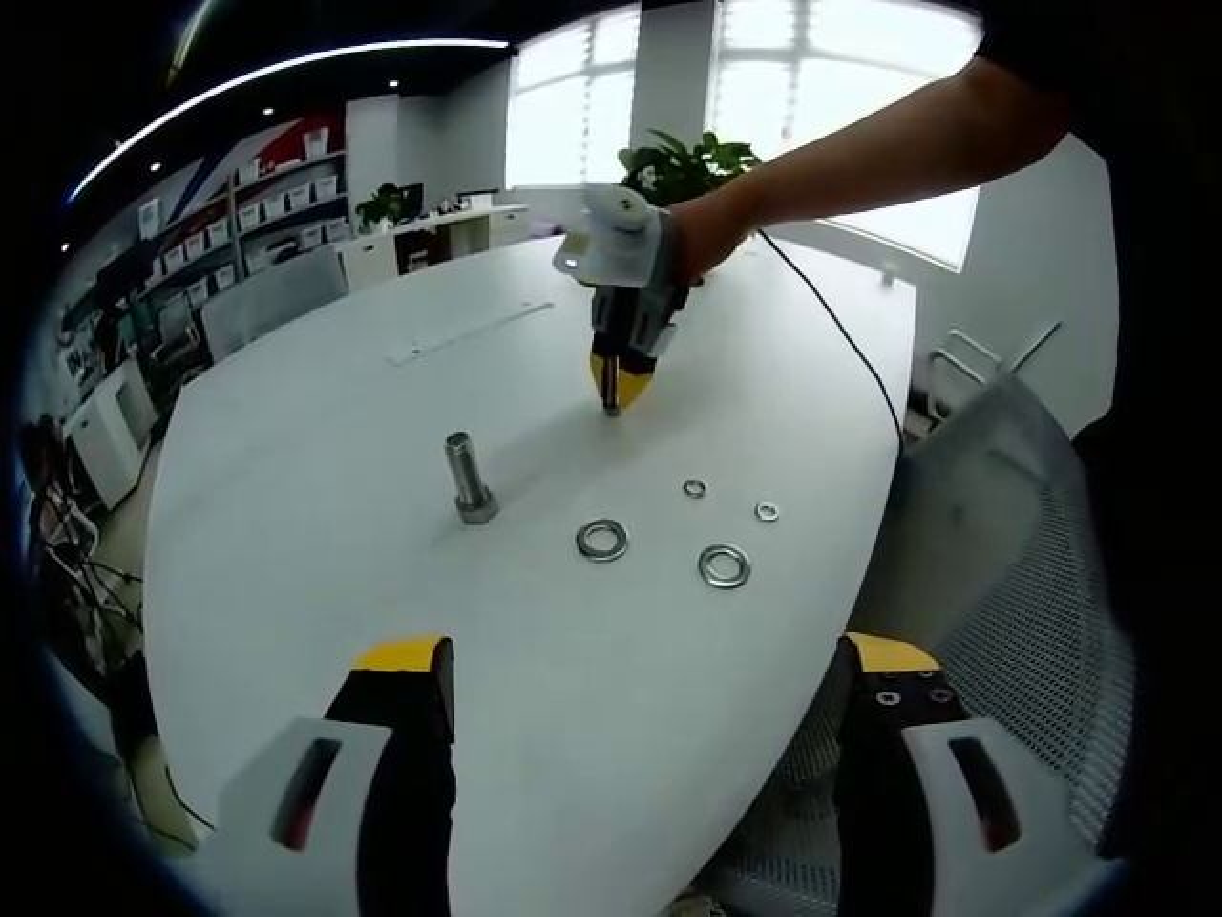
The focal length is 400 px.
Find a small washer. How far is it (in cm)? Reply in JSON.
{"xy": [600, 554], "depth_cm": 26.0}
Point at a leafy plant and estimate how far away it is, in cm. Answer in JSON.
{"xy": [669, 172], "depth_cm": 74.3}
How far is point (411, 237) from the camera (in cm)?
220.2
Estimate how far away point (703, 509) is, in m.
0.298
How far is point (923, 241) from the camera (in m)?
1.581
